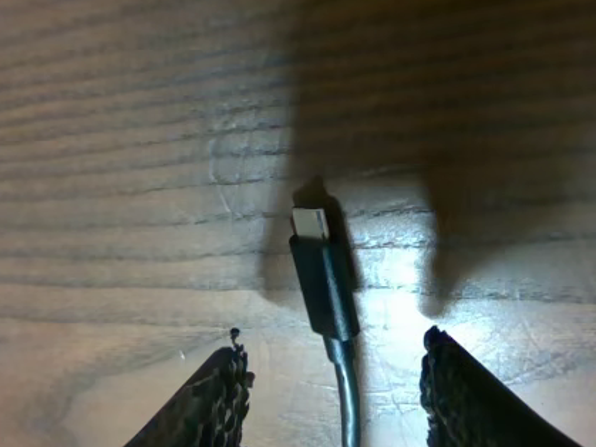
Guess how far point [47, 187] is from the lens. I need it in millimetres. 109 mm
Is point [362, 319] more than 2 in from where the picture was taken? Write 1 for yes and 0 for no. 1
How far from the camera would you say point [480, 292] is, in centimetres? 9.8 cm
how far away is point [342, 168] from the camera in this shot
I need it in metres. 0.091 m
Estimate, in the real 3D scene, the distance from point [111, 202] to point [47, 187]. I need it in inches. 0.6 in
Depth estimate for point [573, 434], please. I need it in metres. 0.112 m
